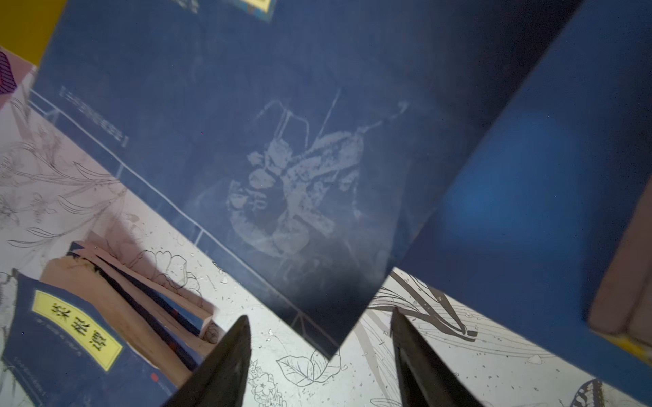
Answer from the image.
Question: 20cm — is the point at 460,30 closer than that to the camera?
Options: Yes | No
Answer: Yes

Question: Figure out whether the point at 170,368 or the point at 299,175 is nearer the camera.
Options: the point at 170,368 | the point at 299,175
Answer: the point at 299,175

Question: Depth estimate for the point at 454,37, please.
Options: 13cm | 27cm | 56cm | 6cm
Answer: 6cm

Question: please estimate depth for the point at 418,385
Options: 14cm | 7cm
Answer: 7cm

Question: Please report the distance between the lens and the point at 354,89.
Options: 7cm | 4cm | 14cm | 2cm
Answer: 7cm

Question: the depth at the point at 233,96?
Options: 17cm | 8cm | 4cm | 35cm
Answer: 8cm

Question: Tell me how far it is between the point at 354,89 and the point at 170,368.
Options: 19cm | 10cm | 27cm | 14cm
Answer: 27cm

